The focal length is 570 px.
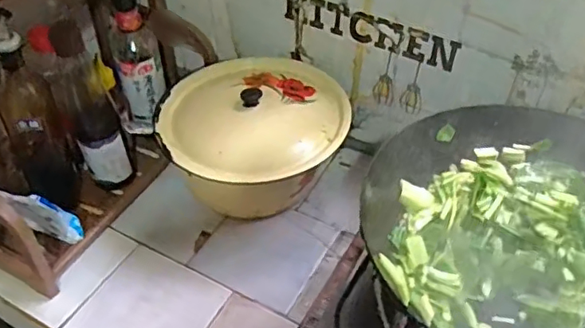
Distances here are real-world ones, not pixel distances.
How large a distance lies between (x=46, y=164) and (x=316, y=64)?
15.69 inches

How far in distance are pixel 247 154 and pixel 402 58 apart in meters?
0.247

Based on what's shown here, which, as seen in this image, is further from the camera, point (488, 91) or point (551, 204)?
point (488, 91)

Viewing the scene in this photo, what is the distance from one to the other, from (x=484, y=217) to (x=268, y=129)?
0.944 ft

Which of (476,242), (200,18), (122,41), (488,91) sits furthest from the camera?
(200,18)

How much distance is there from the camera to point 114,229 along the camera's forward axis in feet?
2.535

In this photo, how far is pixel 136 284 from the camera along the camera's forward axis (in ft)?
2.372

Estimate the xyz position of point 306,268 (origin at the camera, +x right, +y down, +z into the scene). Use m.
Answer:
(0.018, 0.136, 0.746)

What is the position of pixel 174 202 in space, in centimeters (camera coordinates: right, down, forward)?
(-16.6, 5.5, 81.2)

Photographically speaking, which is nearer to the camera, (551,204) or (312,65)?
(551,204)

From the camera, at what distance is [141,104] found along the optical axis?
2.783ft

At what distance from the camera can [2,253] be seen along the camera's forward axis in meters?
0.719

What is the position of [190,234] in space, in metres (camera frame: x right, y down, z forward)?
(-0.139, 0.096, 0.782)

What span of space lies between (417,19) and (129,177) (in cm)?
45.9

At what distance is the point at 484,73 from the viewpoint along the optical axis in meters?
0.718

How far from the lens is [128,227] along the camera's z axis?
0.781 meters

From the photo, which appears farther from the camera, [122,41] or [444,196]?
[122,41]

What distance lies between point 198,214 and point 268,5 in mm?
314

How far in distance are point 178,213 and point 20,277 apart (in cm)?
21.3

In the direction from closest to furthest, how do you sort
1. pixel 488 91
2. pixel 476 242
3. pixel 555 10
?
pixel 476 242 < pixel 555 10 < pixel 488 91

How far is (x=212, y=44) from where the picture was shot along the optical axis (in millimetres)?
887

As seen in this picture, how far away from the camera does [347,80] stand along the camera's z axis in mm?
837

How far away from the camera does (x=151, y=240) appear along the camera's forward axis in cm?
77.2
